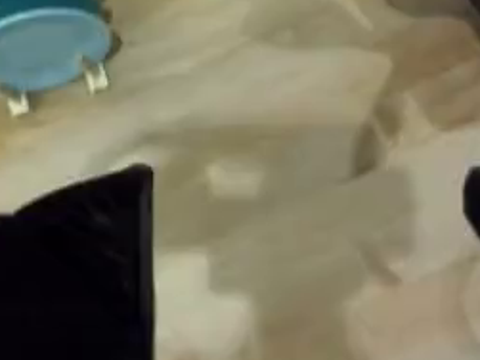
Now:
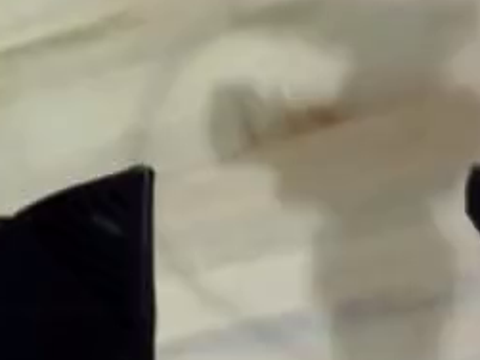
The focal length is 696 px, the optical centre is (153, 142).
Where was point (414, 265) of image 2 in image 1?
out of view
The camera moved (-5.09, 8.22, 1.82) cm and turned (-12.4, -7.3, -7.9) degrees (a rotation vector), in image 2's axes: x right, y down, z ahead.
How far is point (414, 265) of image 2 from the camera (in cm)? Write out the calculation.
Same point in image 1: out of view, so can't triangulate
Depth by eye ≈ 53.5 cm
